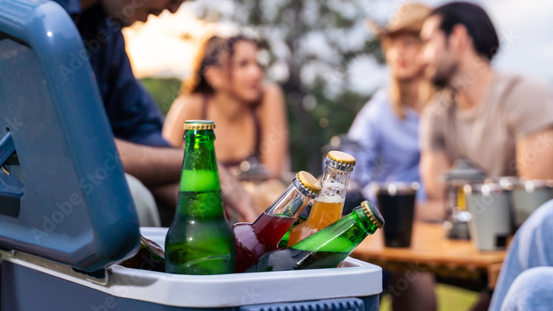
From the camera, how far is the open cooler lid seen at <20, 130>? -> ~85.9 cm.
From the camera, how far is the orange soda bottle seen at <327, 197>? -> ~93.0 cm.
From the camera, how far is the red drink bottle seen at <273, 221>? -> ~91.7 cm.
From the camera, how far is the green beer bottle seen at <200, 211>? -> ~84.8 cm.
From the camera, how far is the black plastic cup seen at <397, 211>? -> ~173.5 cm.
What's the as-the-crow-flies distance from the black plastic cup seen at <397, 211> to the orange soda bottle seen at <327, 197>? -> ~83.6 cm.
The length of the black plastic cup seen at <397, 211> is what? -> ~12.3 cm.
